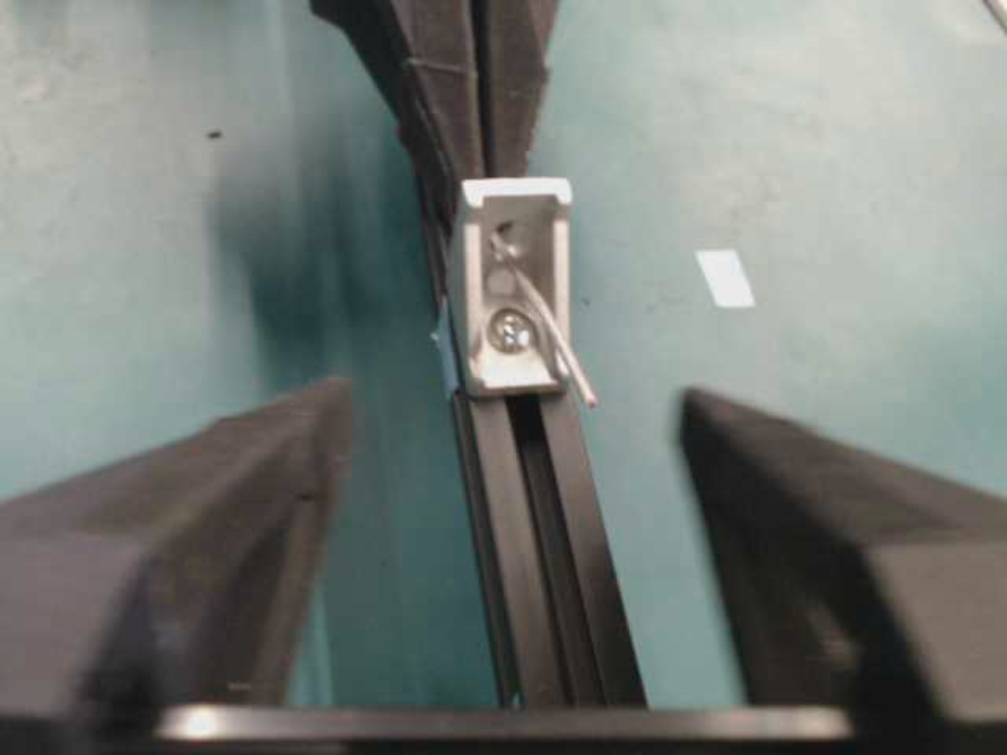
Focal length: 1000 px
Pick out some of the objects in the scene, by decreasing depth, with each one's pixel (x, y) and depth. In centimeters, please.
white paper piece: [729, 287]; 25.2 cm
silver metal bracket: [509, 271]; 18.6 cm

